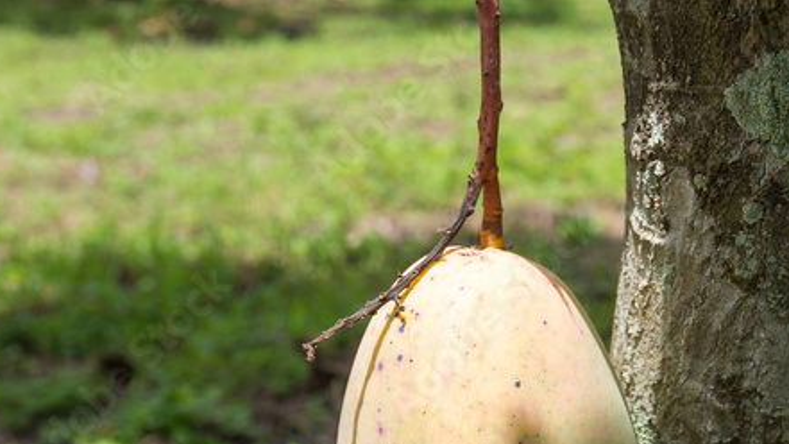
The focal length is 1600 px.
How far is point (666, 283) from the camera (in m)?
0.452
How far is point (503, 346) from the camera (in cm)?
41.8
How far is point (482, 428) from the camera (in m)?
0.411
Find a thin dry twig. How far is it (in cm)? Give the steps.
Location: (407, 274)
Edge pixels: (308, 357), (480, 192)
Size in the image = sqrt((480 - 308)**2 + (357 - 192)**2) = 238 px
Real size ~ 6.5 cm
Distance = focal length * real size / size in the image = 1600 * 6.5 / 238 = 43.7 cm
